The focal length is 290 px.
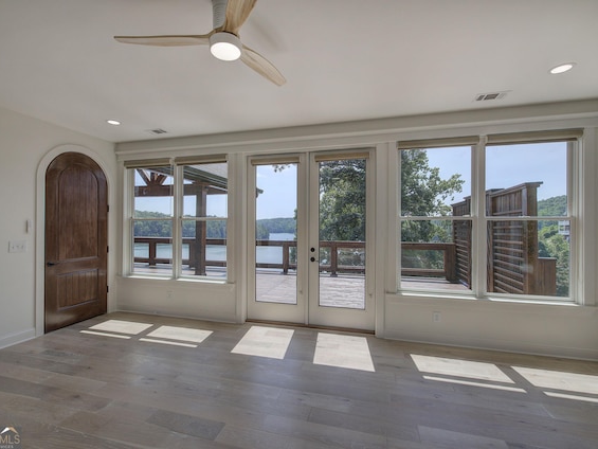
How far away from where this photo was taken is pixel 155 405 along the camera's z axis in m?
2.14

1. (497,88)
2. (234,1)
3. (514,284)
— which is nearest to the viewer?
(234,1)

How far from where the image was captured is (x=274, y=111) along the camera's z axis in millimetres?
3166

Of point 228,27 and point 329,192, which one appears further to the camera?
point 329,192

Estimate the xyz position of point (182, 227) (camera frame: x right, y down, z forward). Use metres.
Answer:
(-1.78, 0.04, 4.31)

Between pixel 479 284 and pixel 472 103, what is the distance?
1.99 meters

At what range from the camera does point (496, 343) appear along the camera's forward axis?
318 cm

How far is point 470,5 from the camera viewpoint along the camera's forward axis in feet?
5.47

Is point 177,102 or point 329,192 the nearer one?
point 177,102

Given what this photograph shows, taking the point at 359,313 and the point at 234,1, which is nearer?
the point at 234,1

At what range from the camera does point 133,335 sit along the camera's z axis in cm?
345

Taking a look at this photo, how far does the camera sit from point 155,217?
441 centimetres

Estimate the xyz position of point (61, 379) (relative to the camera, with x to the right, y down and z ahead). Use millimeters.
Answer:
(-2073, 1353, 2448)

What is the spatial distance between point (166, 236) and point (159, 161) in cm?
115

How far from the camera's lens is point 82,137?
387 cm

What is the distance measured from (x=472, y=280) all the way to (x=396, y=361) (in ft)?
4.48

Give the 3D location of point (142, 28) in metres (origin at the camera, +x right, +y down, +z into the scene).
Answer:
(-1.02, -1.28, 1.84)

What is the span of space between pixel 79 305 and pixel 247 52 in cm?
405

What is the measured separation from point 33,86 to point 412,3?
10.5 ft

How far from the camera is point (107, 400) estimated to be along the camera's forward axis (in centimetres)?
217

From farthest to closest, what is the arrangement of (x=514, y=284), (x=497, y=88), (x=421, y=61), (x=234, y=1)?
(x=514, y=284) > (x=497, y=88) > (x=421, y=61) > (x=234, y=1)

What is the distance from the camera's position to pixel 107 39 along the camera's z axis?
193 centimetres

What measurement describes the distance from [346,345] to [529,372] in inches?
67.0
